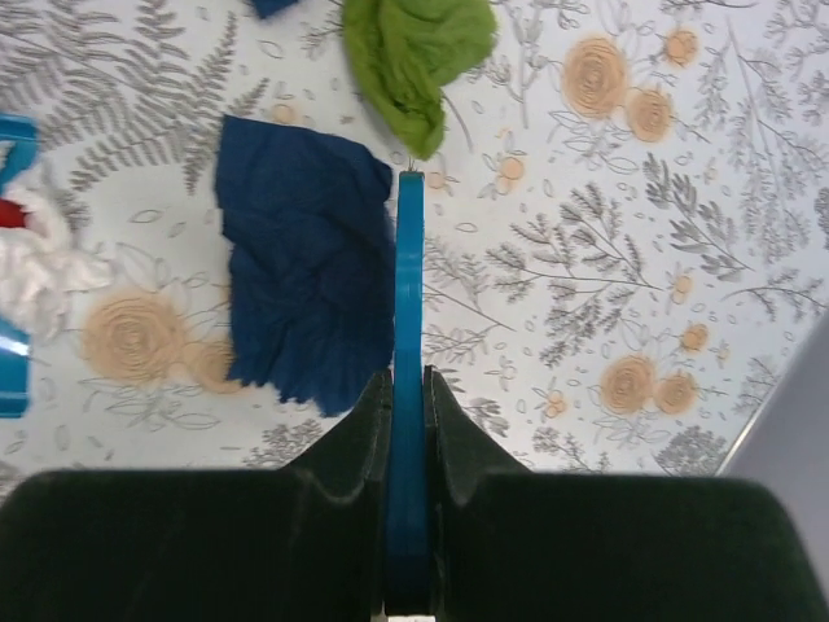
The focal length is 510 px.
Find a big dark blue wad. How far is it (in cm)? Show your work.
Location: (303, 279)
Edges: (304, 128), (304, 402)
Size in the image = 402 - 128 = 274 px
Actual size ≈ 13.1 cm
Depth = focal length * actual size / size in the image = 510 * 13.1 / 274 = 24.4 cm
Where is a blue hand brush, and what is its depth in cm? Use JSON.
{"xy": [409, 258], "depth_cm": 13.7}
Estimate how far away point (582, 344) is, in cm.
30.4
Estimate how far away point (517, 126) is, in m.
0.261
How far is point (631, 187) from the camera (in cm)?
28.8
